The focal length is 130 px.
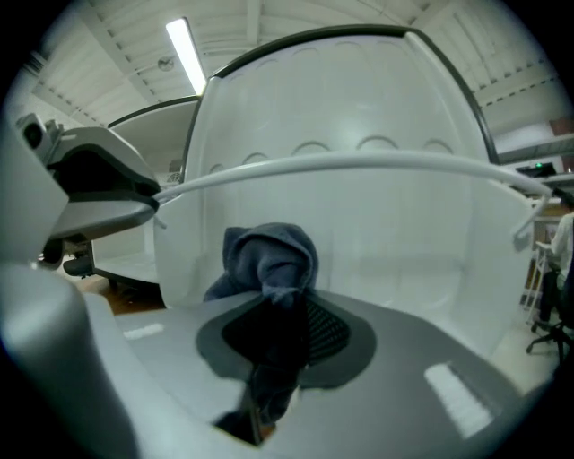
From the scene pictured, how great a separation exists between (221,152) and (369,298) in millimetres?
229

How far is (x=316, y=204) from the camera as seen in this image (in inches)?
4.48

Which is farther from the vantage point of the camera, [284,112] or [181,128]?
[181,128]

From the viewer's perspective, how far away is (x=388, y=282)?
0.094 m

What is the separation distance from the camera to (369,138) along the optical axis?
9.5 cm

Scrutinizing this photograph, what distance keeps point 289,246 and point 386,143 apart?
0.390 feet

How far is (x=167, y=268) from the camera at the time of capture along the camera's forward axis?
0.132 m

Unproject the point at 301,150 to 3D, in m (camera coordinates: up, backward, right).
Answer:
(0.067, -0.116, 0.012)

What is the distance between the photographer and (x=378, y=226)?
97 mm

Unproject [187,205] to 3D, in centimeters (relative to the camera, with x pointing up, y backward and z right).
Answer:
(2.2, -15.2, -13.2)

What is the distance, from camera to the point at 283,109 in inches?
4.80

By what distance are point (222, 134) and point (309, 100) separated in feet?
0.386

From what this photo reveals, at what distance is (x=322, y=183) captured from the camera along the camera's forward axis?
0.365ft

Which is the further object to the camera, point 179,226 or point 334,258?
point 179,226

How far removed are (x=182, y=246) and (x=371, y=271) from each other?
0.216m

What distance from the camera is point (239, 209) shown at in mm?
141

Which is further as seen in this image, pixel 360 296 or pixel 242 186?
pixel 242 186

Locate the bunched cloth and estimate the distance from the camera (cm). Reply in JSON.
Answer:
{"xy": [269, 255], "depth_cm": 9.8}

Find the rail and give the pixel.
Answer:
(360, 163)
